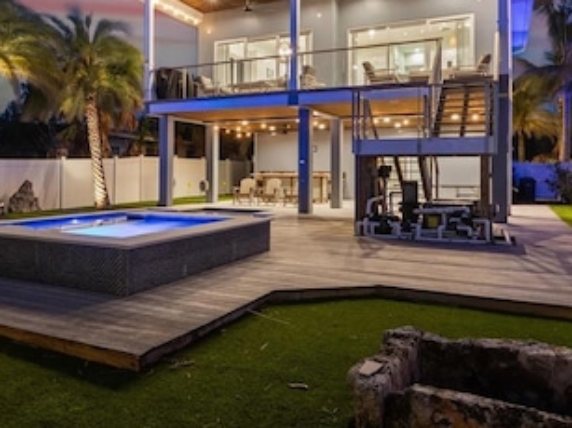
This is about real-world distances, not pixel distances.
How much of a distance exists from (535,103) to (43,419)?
104ft

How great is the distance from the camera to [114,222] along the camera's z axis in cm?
1235

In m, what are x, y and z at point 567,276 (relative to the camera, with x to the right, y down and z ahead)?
(3.29, 0.69, 6.68)

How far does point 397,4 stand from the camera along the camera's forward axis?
51.6ft

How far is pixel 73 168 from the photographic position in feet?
58.5

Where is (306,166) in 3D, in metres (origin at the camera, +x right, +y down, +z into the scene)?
(0.46, -1.31, 13.65)

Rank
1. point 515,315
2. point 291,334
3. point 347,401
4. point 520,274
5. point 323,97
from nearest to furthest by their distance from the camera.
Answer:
point 347,401 → point 291,334 → point 515,315 → point 520,274 → point 323,97

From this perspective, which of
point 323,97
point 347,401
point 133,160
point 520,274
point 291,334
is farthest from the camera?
point 133,160

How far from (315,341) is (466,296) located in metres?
2.00

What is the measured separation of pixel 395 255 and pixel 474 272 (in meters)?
1.32

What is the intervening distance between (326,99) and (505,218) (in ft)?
16.5

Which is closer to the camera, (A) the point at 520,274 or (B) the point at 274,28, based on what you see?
(A) the point at 520,274

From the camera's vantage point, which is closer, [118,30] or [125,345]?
[125,345]

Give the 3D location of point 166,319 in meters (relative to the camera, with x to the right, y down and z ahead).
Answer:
(-1.08, 0.91, 4.52)

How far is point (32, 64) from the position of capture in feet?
47.7

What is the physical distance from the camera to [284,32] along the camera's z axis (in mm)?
17052

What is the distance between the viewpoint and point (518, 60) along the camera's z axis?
29.2m

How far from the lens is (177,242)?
5.90 meters

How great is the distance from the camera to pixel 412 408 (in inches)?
112

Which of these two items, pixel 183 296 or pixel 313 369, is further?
pixel 183 296

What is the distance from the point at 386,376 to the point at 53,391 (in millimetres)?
2137

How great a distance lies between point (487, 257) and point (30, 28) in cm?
1365

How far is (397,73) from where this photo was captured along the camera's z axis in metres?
14.4
